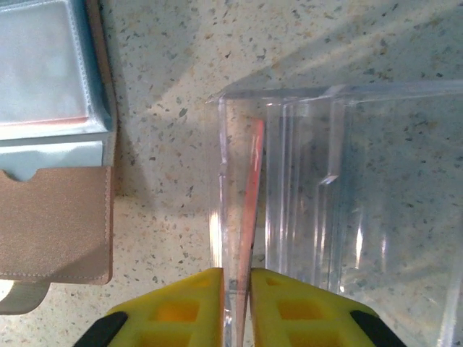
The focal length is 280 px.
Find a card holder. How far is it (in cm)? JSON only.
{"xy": [55, 231], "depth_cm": 14.3}
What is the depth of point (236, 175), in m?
0.140
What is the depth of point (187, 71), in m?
0.135
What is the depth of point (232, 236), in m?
0.148
